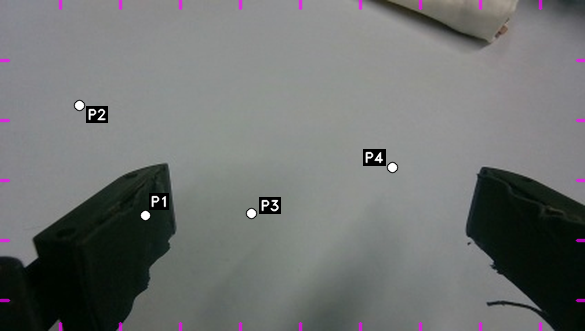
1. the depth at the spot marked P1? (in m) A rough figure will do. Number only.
0.07
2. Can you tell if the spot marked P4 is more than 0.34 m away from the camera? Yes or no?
no
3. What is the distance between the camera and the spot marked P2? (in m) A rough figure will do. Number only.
0.17
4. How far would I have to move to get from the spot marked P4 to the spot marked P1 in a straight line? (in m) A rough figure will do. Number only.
0.13
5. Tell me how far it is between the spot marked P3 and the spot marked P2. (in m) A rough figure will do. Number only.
0.12
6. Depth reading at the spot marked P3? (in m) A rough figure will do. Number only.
0.14
